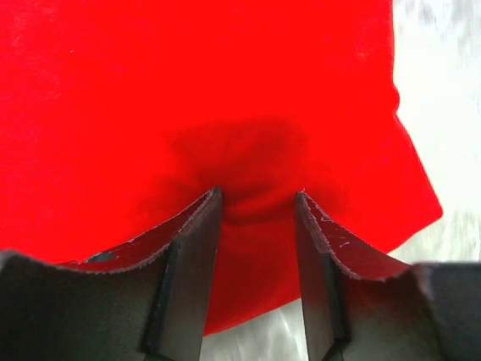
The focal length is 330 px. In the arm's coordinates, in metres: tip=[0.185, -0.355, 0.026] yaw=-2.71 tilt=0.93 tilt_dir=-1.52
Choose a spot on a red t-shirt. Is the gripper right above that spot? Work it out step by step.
Red t-shirt: at (164, 77)
Going straight down, the gripper lands at: (251, 197)
Gap right in the image ≈ -0.039 m
Gap up in the image ≈ 0.052 m
Image right, in the arm's axes = (cos(yaw), sin(yaw)) = (cos(-2.71), sin(-2.71)) = (-0.908, -0.418)
Image up, in the arm's axes = (-sin(yaw), cos(yaw)) = (0.418, -0.908)
Move = gap right × image right + gap up × image up = -0.039 × (-0.908, -0.418) + 0.052 × (0.418, -0.908) = (0.057, -0.031) m
Goal = tip + move = (0.185, -0.355) + (0.057, -0.031) = (0.242, -0.386) m
Distance to move = √(0.057² + (-0.031)²) = 0.065 m
Lined up (within 0.02 m)? 0.065 ≥ 0.02, so no
